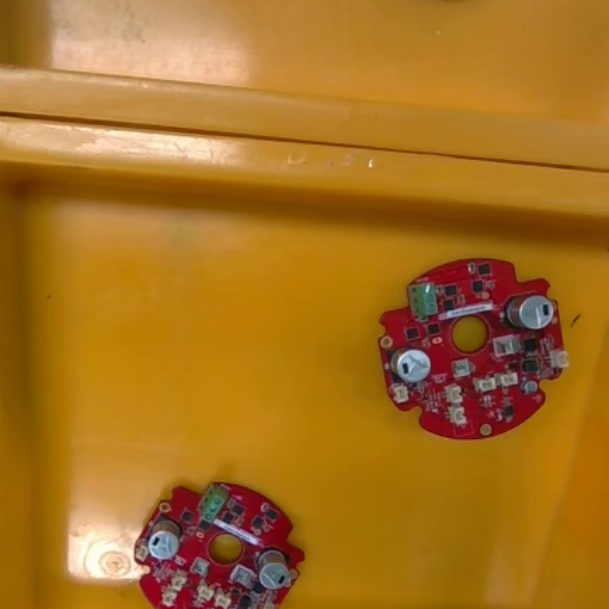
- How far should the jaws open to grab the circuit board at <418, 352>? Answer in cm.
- approximately 9.2 centimetres
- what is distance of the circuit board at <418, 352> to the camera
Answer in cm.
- approximately 26.1 centimetres
